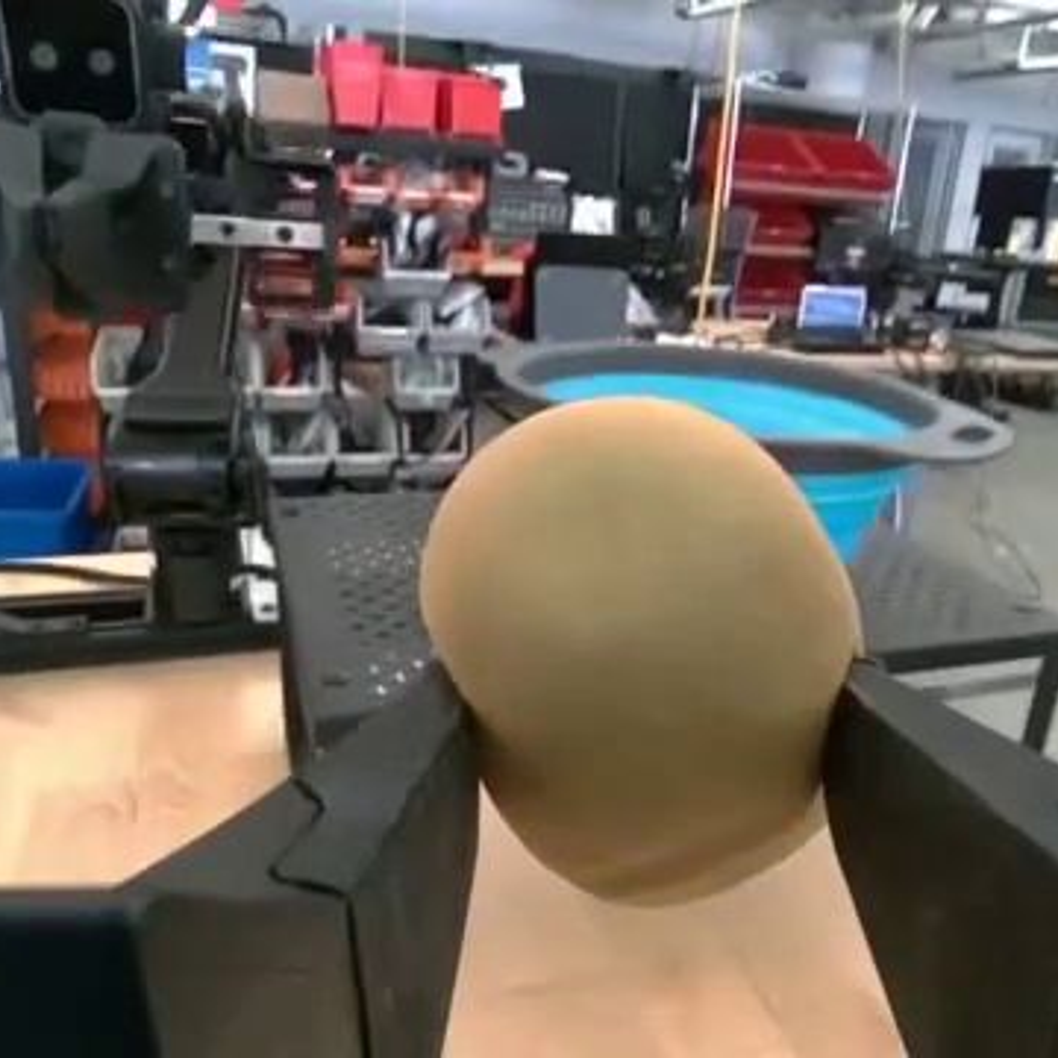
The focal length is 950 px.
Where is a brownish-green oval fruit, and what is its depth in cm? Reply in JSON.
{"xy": [642, 612], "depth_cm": 9.2}
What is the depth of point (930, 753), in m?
0.079
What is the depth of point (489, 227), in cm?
257.4
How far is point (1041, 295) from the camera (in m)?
5.510
